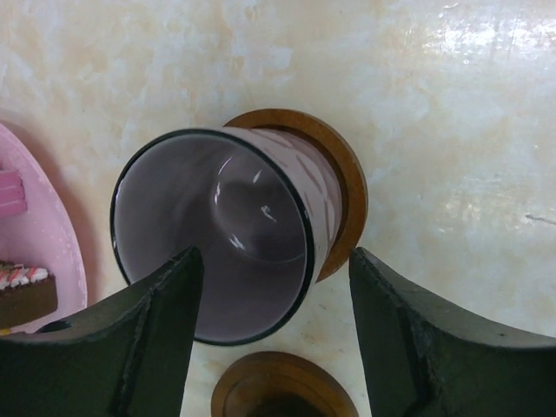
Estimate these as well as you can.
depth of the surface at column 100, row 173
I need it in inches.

~10.8 inches.

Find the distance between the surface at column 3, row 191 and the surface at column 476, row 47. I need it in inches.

~13.1 inches.

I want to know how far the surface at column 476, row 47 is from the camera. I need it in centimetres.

~18.1 centimetres.

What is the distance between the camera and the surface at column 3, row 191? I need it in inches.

~11.2 inches.

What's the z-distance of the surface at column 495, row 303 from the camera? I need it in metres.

~0.206 metres.

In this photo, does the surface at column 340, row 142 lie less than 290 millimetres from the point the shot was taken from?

Yes.

